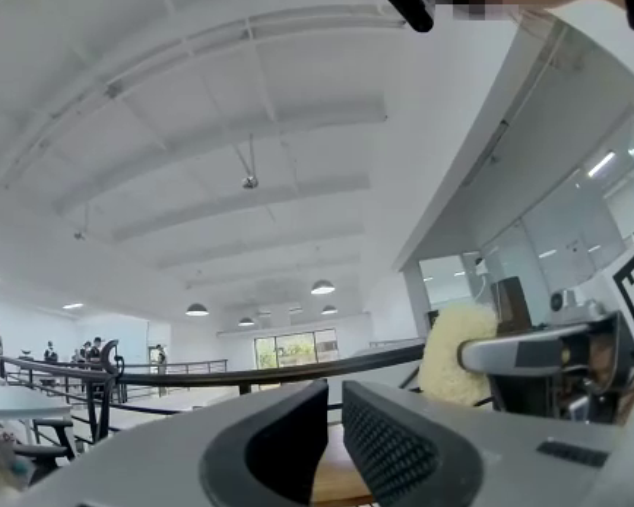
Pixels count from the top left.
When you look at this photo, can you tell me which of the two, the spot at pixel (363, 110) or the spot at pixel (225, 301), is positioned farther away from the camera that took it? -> spot at pixel (225, 301)
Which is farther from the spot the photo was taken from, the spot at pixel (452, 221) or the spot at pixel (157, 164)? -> spot at pixel (452, 221)
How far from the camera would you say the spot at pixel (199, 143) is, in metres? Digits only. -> 2.67
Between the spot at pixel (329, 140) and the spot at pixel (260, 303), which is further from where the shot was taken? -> spot at pixel (260, 303)
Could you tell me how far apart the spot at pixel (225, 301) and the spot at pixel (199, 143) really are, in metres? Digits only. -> 5.39
